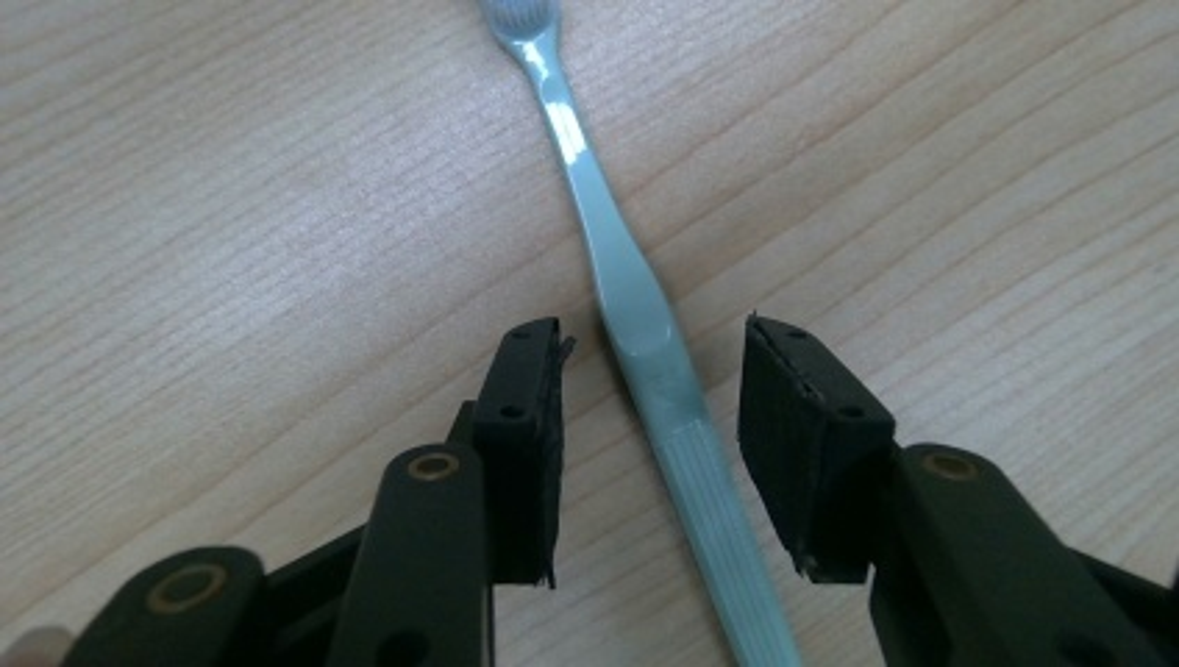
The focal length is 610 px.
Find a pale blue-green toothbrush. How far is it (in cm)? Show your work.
Location: (613, 262)
Edge pixels: (612, 343), (675, 319)
Span in pixels = sqrt((675 - 612)^2 + (343 - 319)^2) = 67 px
Physical span ≈ 1.3 cm
Depth = focal length * physical span / span in pixels = 610 * 1.3 / 67 = 11.8 cm
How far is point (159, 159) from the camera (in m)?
0.109
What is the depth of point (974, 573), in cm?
5.3
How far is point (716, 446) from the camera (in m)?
0.119
